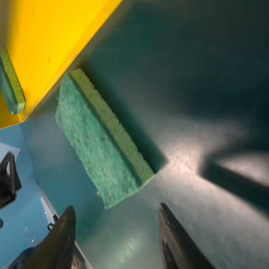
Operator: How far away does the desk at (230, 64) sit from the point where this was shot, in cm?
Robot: 7.1
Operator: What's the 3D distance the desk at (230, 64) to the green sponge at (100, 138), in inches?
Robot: 3.8
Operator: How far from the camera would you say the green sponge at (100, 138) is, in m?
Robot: 0.134
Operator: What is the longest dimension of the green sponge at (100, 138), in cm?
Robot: 11.4
